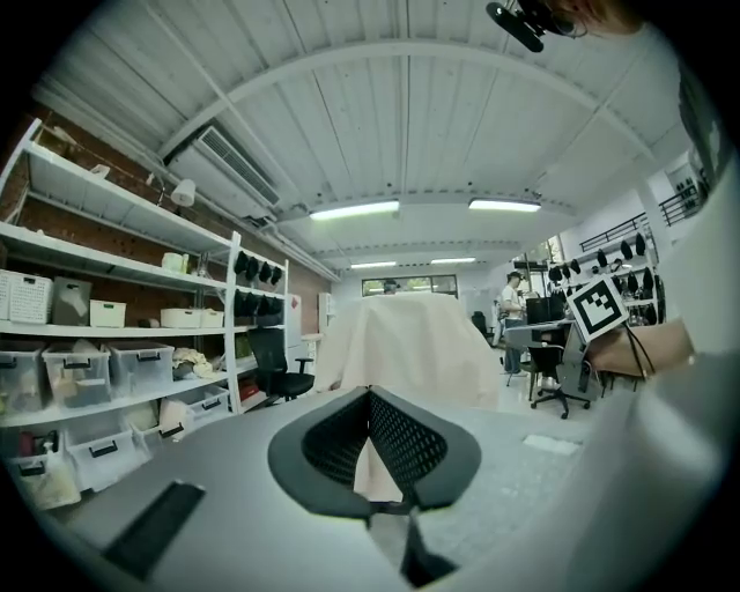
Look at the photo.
> depth of the garment located at column 417, row 346
[a] 2.5 ft
[b] 0.8 ft
[c] 1.2 ft
[d] 1.7 ft
c
> What distance is there between the garment located at column 417, row 346 and the spot at column 251, row 199?
[a] 8.4 ft
[b] 4.0 ft
[c] 1.9 ft
[d] 0.9 ft
a
> Please tell me the depth of the spot at column 422, row 278 as seen from the camera.
[a] 10.9 ft
[b] 17.4 ft
b
> Report the depth value at the spot at column 341, row 273.
[a] 53.1 ft
[b] 19.1 ft
[c] 31.8 ft
b
> Depth of the spot at column 380, row 308 from the viewer?
[a] 1.9 ft
[b] 1.3 ft
[c] 2.7 ft
b
